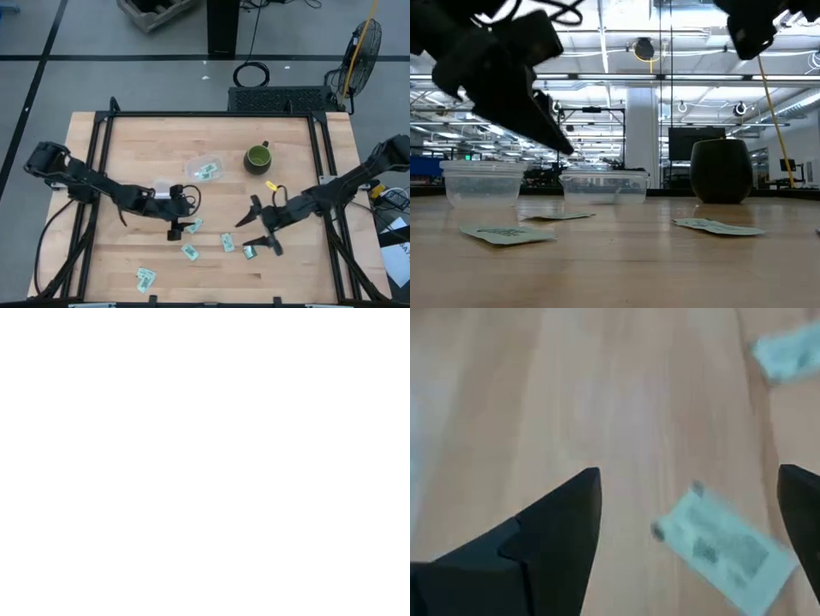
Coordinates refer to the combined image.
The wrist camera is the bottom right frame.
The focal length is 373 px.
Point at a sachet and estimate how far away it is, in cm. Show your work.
Position in the image: (725, 548)
Opposite edges: (676, 503), (779, 593)
Apparent size = sqrt((779 - 676)^2 + (593 - 503)^2) = 137 px
Actual size: about 6.2 cm
Depth = focal length * actual size / apparent size = 373 * 6.2 / 137 = 16.9 cm
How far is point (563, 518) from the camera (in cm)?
7.4
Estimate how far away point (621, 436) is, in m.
0.215
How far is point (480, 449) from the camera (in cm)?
21.6
